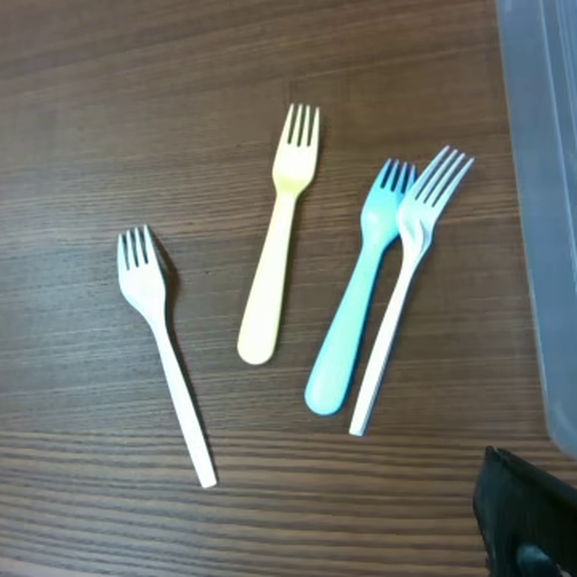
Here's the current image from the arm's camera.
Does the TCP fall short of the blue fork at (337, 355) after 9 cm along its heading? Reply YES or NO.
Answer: YES
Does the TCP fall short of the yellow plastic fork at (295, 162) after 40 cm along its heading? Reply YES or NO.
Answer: NO
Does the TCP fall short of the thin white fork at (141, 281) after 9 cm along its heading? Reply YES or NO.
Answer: YES
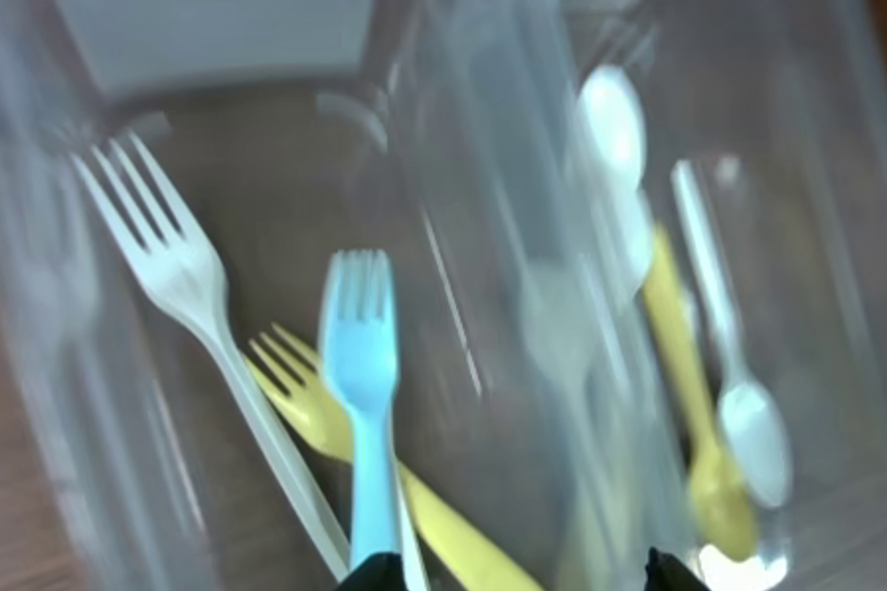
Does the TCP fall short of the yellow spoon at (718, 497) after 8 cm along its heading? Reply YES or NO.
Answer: YES
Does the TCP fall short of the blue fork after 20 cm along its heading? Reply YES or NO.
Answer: NO
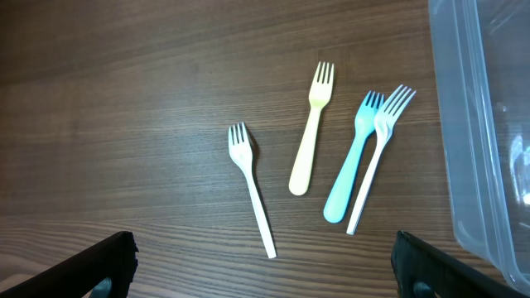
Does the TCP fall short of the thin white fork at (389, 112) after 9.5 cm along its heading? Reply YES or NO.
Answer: YES
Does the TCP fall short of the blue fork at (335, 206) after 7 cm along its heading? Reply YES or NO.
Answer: YES
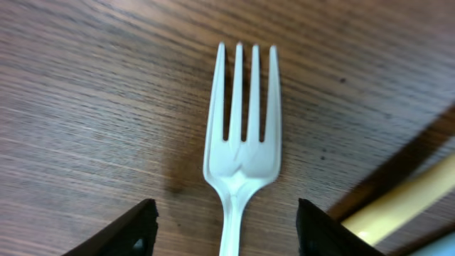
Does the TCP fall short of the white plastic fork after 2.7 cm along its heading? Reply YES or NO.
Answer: NO
